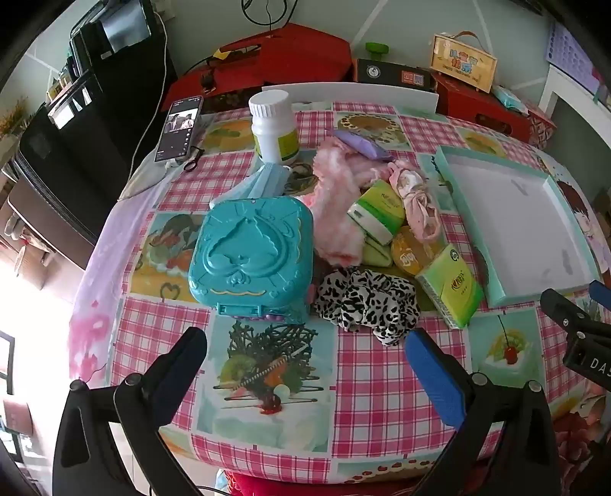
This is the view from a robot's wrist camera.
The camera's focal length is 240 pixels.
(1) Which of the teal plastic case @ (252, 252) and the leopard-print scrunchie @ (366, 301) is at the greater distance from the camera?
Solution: Seen from the camera, of the teal plastic case @ (252, 252) and the leopard-print scrunchie @ (366, 301) the further one is the leopard-print scrunchie.
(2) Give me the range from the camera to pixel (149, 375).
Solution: Pixel (149, 375) has a depth from the camera of 2.5 inches.
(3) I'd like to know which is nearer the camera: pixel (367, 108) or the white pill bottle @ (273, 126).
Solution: Weighing pixel (367, 108) against the white pill bottle @ (273, 126) for camera distance, the nearer is the white pill bottle @ (273, 126).
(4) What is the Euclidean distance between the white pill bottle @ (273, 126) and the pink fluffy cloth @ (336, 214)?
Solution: The white pill bottle @ (273, 126) and the pink fluffy cloth @ (336, 214) sit about 5.4 inches from each other.
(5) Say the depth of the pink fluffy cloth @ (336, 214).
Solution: Looking through the camera, the pink fluffy cloth @ (336, 214) is about 8.5 inches away.
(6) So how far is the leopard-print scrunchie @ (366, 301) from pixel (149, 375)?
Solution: distance from the leopard-print scrunchie @ (366, 301) to pixel (149, 375) is roughly 5.6 inches
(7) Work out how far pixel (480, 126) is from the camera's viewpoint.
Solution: The camera depth at pixel (480, 126) is 13.8 inches.
